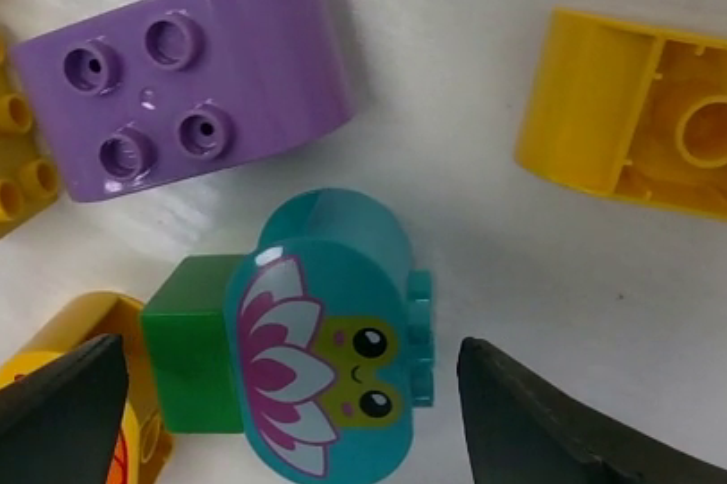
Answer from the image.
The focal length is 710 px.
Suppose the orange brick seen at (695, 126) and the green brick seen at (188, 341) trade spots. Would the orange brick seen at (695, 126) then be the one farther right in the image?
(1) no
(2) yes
1

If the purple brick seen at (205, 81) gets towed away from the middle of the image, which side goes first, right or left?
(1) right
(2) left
2

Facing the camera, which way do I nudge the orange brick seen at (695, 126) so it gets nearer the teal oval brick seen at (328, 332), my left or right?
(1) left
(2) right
2

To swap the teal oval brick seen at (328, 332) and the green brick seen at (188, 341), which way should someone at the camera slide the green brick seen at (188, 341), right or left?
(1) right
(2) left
1

